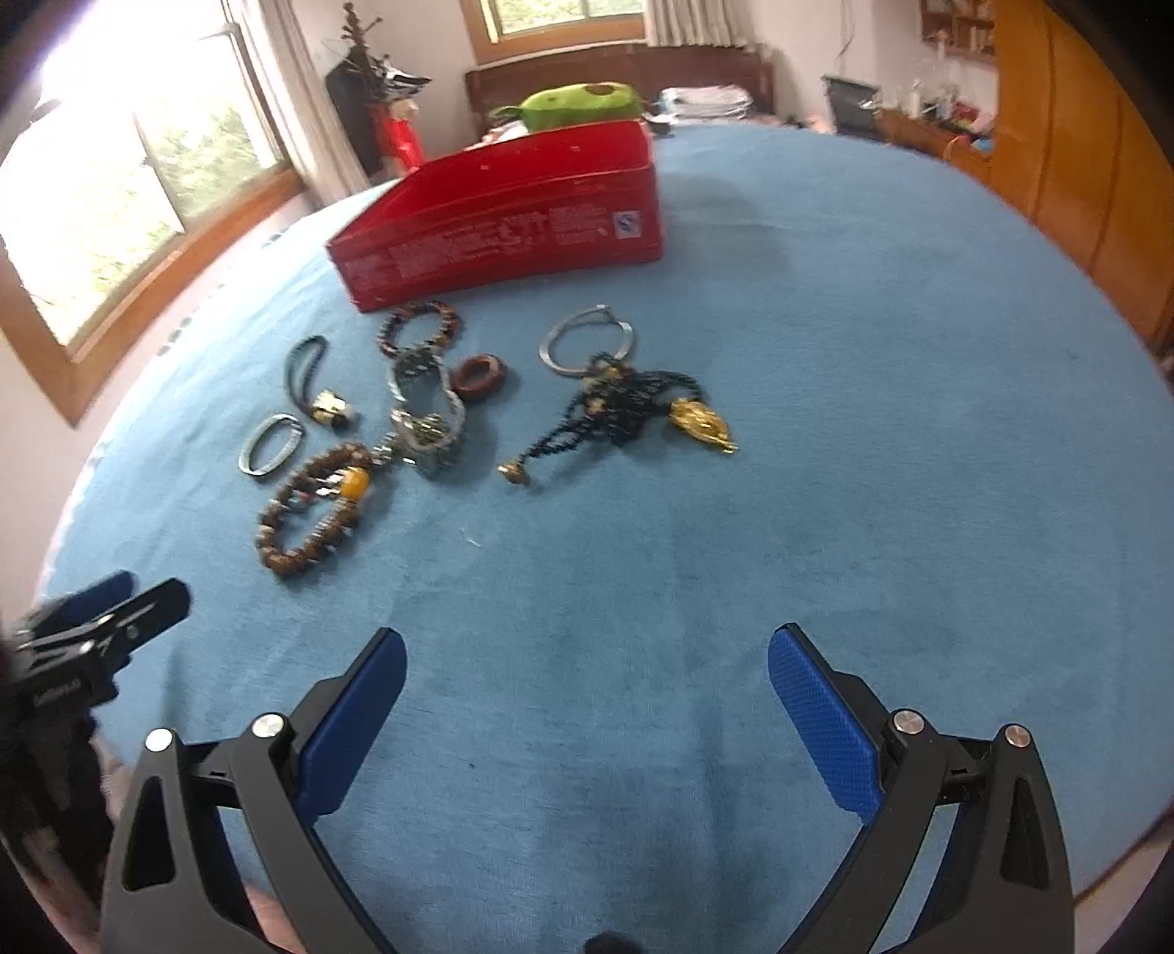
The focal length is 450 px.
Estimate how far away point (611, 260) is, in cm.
27.0
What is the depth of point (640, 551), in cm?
15.9
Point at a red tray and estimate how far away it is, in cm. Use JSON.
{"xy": [560, 200], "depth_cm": 23.5}
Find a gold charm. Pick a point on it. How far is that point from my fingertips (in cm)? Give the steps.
Where the fingertips would meet: pixel (589, 626), depth: about 12.9 cm
Gold charm: pixel (695, 419), depth: about 17.9 cm
Ahead = object depth - fingertip depth = 17.9 - 12.9 = 5.0 cm
Right of the fingertips: about 4.3 cm
Down from the fingertips: about -7.0 cm
Distance = sqrt(ahead^2 + right^2 + down^2) = sqrt(5.0^2 + 4.3^2 + (-7.0)^2) = 9.6 cm
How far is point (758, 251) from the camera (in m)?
0.26
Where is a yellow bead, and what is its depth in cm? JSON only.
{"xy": [356, 478], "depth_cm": 19.0}
